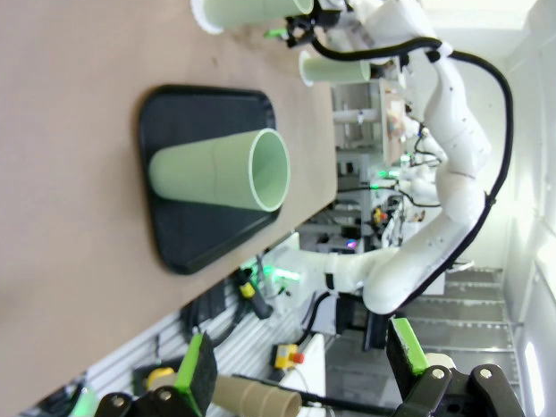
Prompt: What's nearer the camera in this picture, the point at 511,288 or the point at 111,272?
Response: the point at 111,272

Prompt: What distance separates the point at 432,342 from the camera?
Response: ~3.72 m

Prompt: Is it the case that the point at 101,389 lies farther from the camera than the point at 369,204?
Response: no

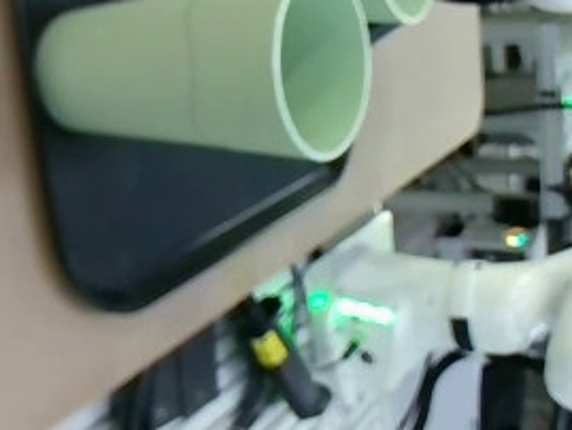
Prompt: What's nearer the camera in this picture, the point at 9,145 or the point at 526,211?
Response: the point at 9,145

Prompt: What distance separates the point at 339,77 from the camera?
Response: ~0.37 m

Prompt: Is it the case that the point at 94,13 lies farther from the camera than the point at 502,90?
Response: no

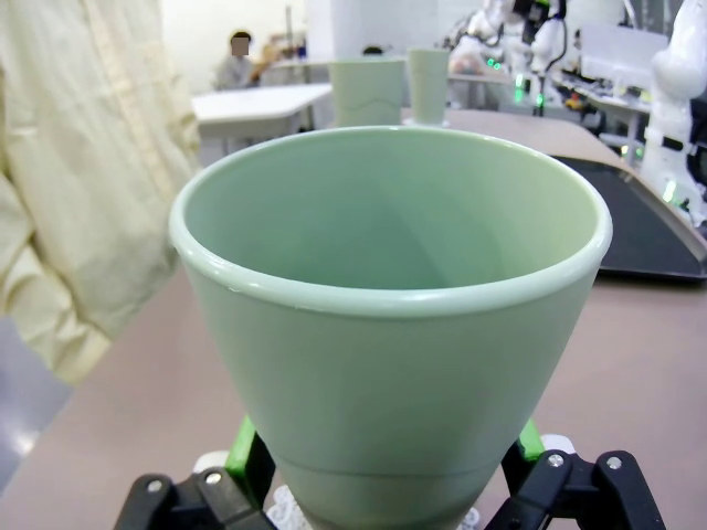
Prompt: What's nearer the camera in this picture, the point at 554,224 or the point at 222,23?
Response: the point at 554,224

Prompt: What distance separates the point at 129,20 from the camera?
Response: ~0.44 m

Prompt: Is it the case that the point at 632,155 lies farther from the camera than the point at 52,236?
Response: yes

